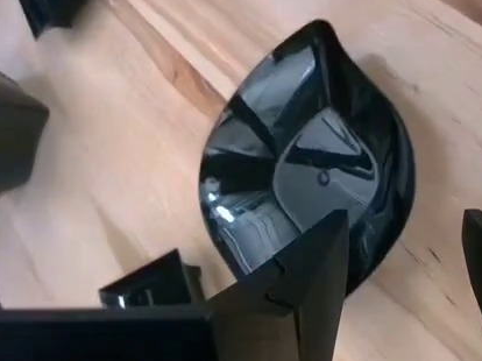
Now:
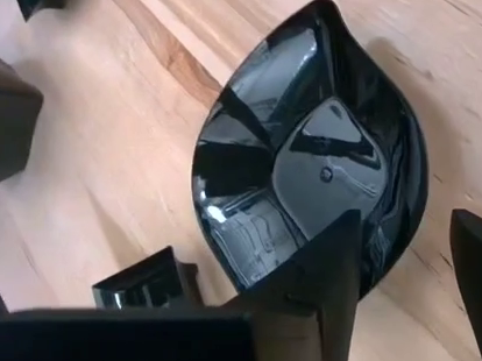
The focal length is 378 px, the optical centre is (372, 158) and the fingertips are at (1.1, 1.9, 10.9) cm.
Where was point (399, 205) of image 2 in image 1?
[389, 205]
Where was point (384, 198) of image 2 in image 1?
[376, 199]
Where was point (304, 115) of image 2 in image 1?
[304, 123]
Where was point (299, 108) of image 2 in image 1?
[301, 116]
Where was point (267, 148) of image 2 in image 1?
[270, 152]
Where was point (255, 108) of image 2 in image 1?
[262, 115]
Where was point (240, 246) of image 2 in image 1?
[250, 243]
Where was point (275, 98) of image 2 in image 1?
[279, 106]
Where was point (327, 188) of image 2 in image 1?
[324, 190]
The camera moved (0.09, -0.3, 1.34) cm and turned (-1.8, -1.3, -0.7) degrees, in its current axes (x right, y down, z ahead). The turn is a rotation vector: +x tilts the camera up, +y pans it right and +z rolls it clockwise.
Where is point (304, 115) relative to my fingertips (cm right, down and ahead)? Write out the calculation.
Match in image 1: (304, 123)
Lens distortion: small
With the camera's turn undone = (304, 123) rotated by (1.8, 1.3, 0.7) degrees = (313, 110)
Disparity in x = 313 − 304 = 9 px, too small to triangulate
Depth by eye ≈ 12.0 cm
Right of the camera = (x − centre x) × depth ÷ focal length = (304 − 372) × 12.0 ÷ 378 = -2.2 cm
Down from the camera = (y − centre y) × depth ÷ focal length = (115 − 158) × 12.0 ÷ 378 = -1.4 cm
From the fingertips = (right, down, depth) − fingertips = (-2.2, -1.4, 12.0) − (1.1, 1.9, 10.9) = (-3.3, -3.3, 1.1) cm
Would closing now pinch that exact spot? no
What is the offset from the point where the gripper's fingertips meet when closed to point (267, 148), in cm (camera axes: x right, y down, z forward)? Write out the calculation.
Match in image 1: (270, 152)
Lens distortion: small
With the camera's turn undone = (270, 152) rotated by (1.8, 1.3, 0.7) degrees = (279, 139)
Disparity in x = 279 − 267 = 12 px
Pixels from centre = 279 − 372 = -93 px
Depth = (focal length × move right − pixels from centre × move ahead) ÷ disparity = (378 × 0.09 − (-93) × 1.34) ÷ 12 = (34.02 − (-124.62)) ÷ 12 = 158.64 ÷ 12 = 13.2 cm
Right of the camera = (x − centre x) × depth ÷ focal length = (267 − 372) × 13.2 ÷ 378 = -3.7 cm
Down from the camera = (y − centre y) × depth ÷ focal length = (148 − 158) × 13.2 ÷ 378 = -0.3 cm
From the fingertips = (right, down, depth) − fingertips = (-3.7, -0.3, 13.2) − (1.1, 1.9, 10.9) = (-4.8, -2.2, 2.3) cm
Would closing now pinch that exact spot? no
